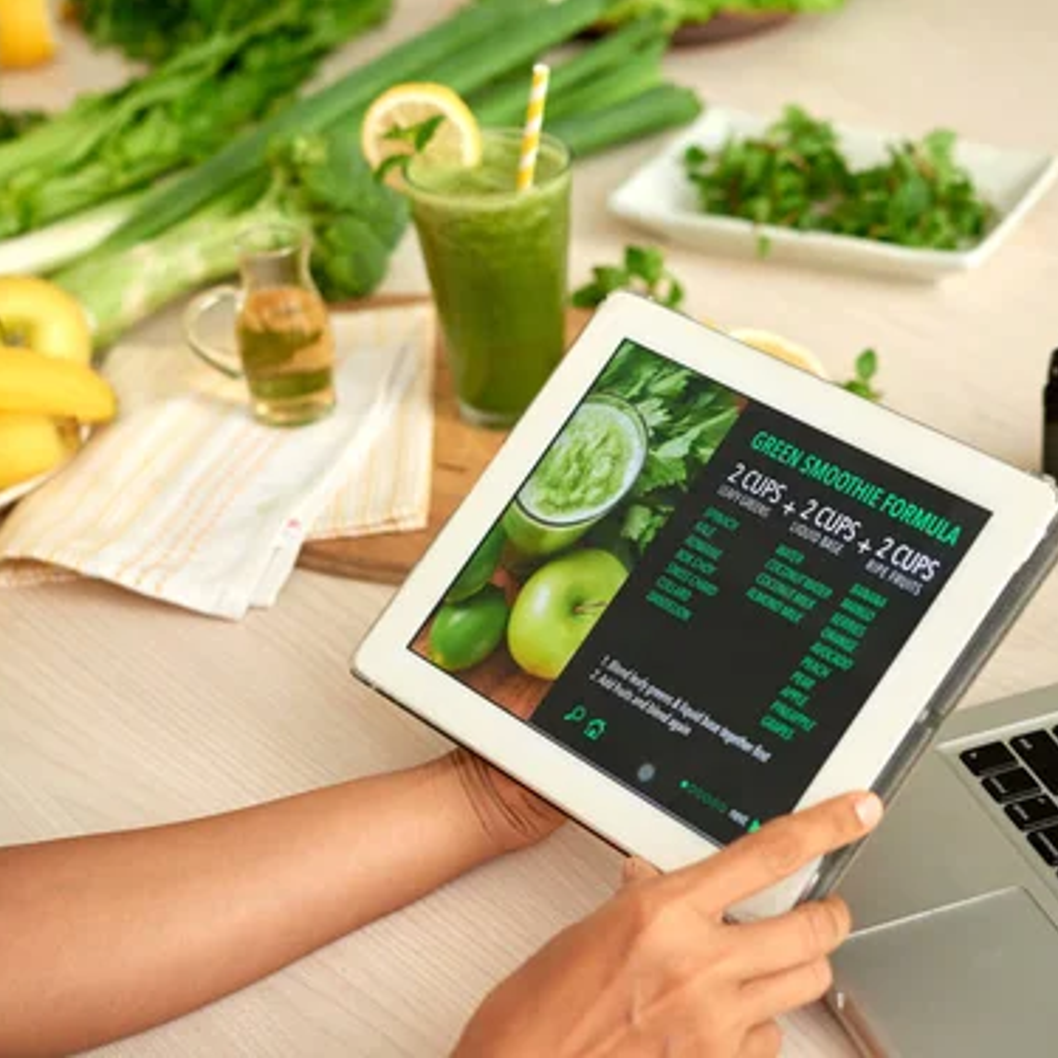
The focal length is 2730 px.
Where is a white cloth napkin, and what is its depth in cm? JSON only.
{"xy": [229, 472], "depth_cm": 120.4}
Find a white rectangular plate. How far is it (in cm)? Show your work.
Location: (864, 148)
Opposite edges: (610, 198), (1028, 204)
Size in the image = √((1028 - 610)² + (204 - 198)²) = 418 px
Real size ≈ 20.8 cm
Distance = focal length · real size / size in the image = 2730 · 20.8 / 418 = 135.8 cm
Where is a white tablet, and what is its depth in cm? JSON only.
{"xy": [709, 593], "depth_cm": 97.4}
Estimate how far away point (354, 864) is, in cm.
98.4
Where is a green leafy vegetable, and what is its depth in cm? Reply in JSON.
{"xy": [139, 122], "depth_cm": 145.1}
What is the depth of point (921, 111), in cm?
146.7
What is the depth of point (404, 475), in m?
1.19
